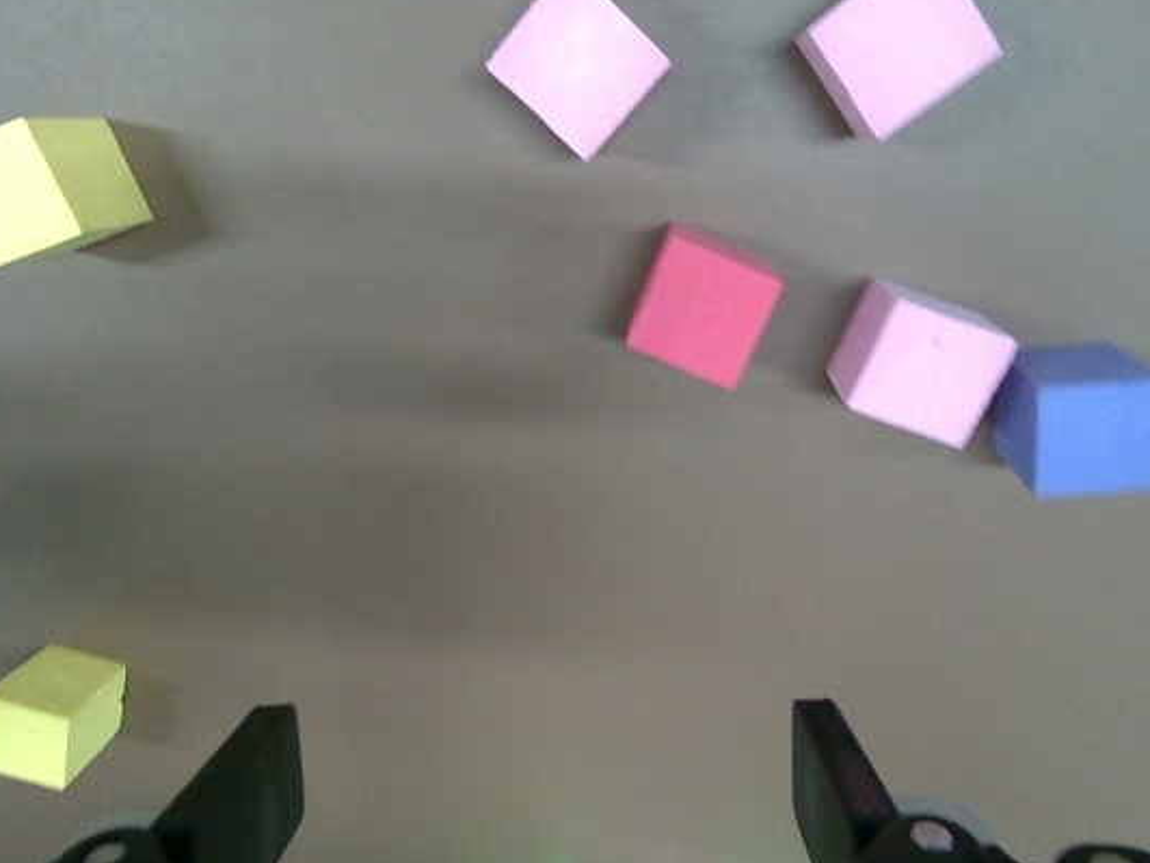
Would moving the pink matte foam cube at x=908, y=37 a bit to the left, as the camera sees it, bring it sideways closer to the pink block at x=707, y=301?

Yes.

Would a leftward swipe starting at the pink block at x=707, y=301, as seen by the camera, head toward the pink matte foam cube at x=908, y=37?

No.

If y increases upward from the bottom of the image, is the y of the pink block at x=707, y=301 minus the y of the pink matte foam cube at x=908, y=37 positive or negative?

Negative.

